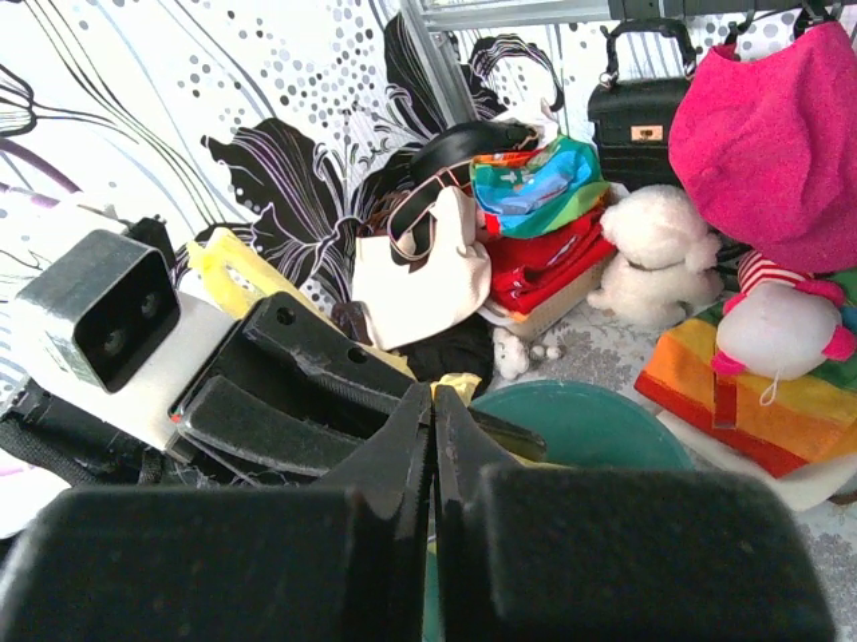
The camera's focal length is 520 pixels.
hand lateral shift for the bin at (589, 421): 0.142 m to the right.
gripper advance needed to reach the bin at (589, 421): 0.149 m.
